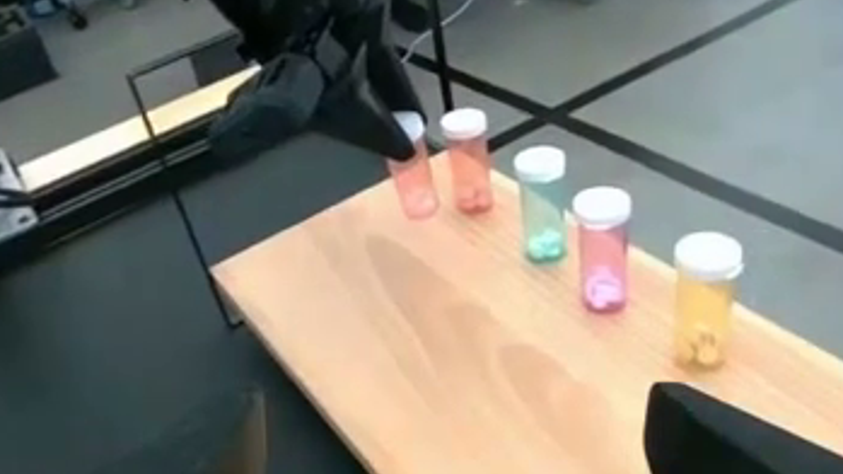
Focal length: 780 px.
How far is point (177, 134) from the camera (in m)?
0.74
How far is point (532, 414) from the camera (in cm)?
36.1
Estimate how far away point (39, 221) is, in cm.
65.1
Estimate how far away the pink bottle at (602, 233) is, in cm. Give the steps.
Real span ≈ 6.5 cm
Edge pixels: (602, 187), (602, 310)
Span in the image = 310 - 187 = 123 px
Depth = focal length · real span / span in the image = 780 · 6.5 / 123 = 41.2 cm
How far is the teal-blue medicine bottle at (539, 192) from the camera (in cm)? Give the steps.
Real span ≈ 6.6 cm
Edge pixels: (538, 146), (541, 262)
Span in the image = √((541 - 538)² + (262 - 146)²) = 116 px
Depth = focal length · real span / span in the image = 780 · 6.6 / 116 = 44.4 cm
